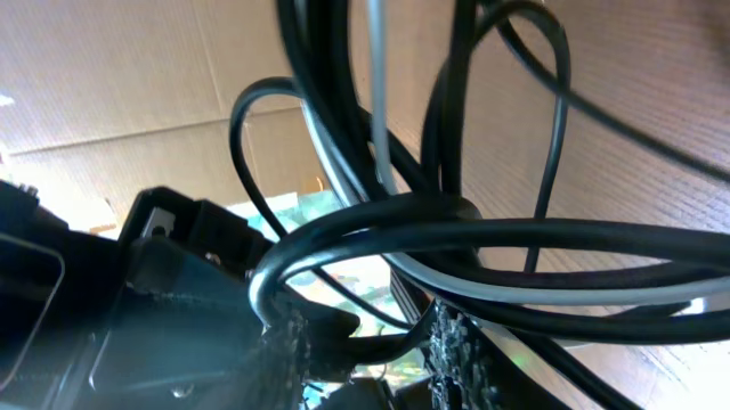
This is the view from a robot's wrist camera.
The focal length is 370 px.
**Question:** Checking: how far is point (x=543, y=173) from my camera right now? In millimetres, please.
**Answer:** 248 mm

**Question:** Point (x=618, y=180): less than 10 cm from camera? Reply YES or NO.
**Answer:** NO

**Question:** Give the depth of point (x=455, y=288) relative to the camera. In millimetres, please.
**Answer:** 88 mm

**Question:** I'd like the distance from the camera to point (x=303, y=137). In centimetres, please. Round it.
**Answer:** 80 cm

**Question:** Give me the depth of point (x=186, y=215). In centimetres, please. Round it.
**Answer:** 16 cm

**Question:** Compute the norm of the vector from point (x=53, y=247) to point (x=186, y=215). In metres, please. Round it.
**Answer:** 0.05 m

